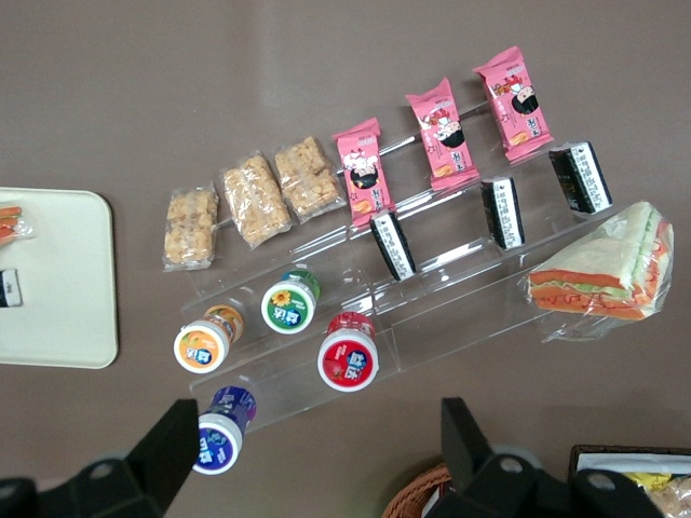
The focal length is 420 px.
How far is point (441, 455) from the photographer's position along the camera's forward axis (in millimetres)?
629

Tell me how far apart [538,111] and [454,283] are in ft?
0.79

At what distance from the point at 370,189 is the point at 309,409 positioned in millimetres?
346

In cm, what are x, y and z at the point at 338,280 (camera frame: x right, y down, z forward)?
(-1.7, 2.9, 59.2)

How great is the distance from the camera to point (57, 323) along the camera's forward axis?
0.62 m

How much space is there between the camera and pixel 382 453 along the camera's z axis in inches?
24.91

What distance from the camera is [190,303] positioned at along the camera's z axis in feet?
1.99

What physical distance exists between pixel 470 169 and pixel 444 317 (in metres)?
0.21

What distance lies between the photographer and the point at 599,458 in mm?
608

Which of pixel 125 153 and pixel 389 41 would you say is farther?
pixel 125 153

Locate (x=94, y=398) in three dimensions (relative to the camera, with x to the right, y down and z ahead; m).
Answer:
(-0.396, 0.216, 0.638)

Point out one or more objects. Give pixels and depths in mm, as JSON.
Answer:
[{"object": "green gum", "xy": [289, 303], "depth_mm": 430}, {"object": "orange-lidded bottle", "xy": [205, 342], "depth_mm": 439}]

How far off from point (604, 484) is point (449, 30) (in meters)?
0.57

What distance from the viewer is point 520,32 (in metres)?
0.53

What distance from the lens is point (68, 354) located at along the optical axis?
626 mm

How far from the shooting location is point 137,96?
1.860ft

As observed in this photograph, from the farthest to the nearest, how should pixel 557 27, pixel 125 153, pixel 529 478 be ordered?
pixel 125 153 > pixel 557 27 > pixel 529 478

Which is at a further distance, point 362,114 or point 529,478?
point 362,114
